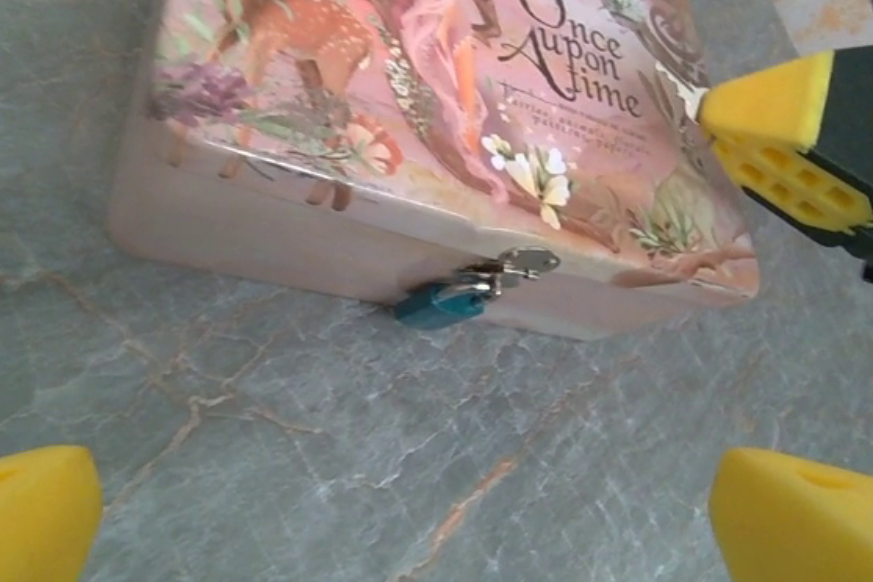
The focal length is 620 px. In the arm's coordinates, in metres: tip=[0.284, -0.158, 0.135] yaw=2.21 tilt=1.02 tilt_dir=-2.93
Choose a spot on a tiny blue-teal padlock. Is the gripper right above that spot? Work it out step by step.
Tiny blue-teal padlock: pixel (437, 305)
Going straight down, the gripper lands at: (184, 506)
Gap right in the image ~ 0.072 m
Gap up in the image ~ 0.068 m
Image right, in the arm's axes = (cos(yaw), sin(yaw)) = (cos(2.21), sin(2.21)) = (-0.597, 0.803)
Image up, in the arm's axes = (-sin(yaw), cos(yaw)) = (-0.803, -0.597)
Move = gap right * image right + gap up * image up = 0.072 * (-0.597, 0.803) + 0.068 * (-0.803, -0.597) = (-0.098, 0.017) m
Goal = tip + move = (0.284, -0.158) + (-0.098, 0.017) = (0.186, -0.141) m
Length of the move = sqrt((-0.098)**2 + 0.017**2) = 0.099 m
Lined up (within 0.02 m)? 0.099 >= 0.02, so no
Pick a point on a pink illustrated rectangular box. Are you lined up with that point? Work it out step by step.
Pink illustrated rectangular box: pixel (415, 75)
Going straight down, the gripper lands at: (184, 506)
Gap right in the image ~ 0.030 m
Gap up in the image ~ 0.119 m
Image right, in the arm's axes = (cos(yaw), sin(yaw)) = (cos(2.21), sin(2.21)) = (-0.597, 0.803)
Image up, in the arm's axes = (-sin(yaw), cos(yaw)) = (-0.803, -0.597)
Move = gap right * image right + gap up * image up = 0.030 * (-0.597, 0.803) + 0.119 * (-0.803, -0.597) = (-0.113, -0.047) m
Goal = tip + move = (0.284, -0.158) + (-0.113, -0.047) = (0.171, -0.205) m
Length of the move = sqrt((-0.113)**2 + (-0.047)**2) = 0.122 m
Lined up (within 0.02 m)? 0.122 >= 0.02, so no
